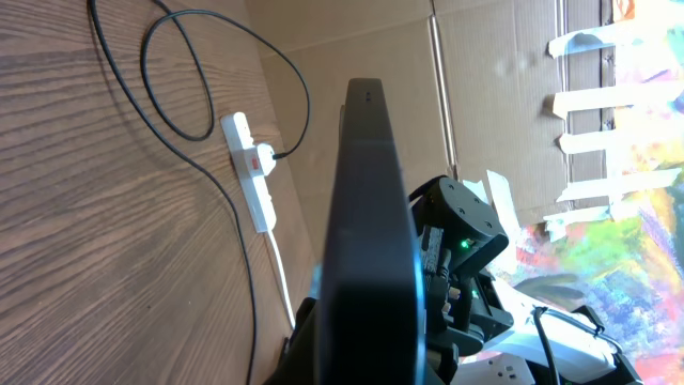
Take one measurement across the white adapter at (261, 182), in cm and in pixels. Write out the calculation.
True size: about 20.4 cm
Opposite edges: (239, 112), (275, 223)
Size in pixels = sqrt((275 - 239)^2 + (223 - 112)^2) = 117 px
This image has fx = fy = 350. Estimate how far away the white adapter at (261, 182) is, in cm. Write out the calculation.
Distance from the camera = focal length * true size / size in pixels = 350 * 20.4 / 117 = 61.0 cm
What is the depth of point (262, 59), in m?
0.891
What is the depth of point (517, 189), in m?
0.950
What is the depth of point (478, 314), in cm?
28.8
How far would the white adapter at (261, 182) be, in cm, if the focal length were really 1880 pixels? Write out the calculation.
Distance from the camera = focal length * true size / size in pixels = 1880 * 20.4 / 117 = 327.8 cm
